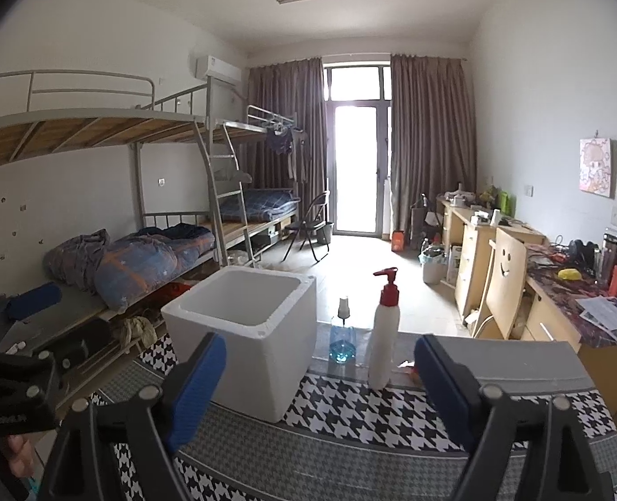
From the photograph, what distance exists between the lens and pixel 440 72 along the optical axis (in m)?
2.815

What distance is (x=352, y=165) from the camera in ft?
12.301

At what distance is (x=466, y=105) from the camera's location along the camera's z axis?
2.838 m

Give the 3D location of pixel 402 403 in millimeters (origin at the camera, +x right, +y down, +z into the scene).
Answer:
(141, 230, 347)

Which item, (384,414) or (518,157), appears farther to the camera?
(518,157)

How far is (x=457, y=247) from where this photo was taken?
89.21 inches

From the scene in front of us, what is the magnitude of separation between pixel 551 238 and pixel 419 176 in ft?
7.410

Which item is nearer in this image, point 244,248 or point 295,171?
point 244,248

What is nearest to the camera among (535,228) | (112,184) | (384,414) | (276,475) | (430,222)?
(276,475)

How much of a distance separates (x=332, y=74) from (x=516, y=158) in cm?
286.2

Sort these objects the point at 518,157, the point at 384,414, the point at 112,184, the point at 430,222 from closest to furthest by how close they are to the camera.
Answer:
the point at 384,414, the point at 518,157, the point at 112,184, the point at 430,222

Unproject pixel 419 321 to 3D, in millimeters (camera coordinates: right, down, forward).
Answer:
(822, 517, 1848)

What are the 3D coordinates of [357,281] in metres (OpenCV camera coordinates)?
(0.462, 0.289, 2.546)

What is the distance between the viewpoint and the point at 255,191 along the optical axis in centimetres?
391.1

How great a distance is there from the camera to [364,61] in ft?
10.241

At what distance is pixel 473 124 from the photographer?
287.5 centimetres

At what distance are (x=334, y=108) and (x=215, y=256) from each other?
279.3 centimetres

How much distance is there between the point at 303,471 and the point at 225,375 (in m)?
0.160

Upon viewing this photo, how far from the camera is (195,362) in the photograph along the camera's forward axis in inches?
3.52

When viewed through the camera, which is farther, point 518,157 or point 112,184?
point 112,184

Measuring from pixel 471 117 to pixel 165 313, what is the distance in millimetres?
3948

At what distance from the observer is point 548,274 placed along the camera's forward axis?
2.427 ft

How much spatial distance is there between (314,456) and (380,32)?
423.5 centimetres
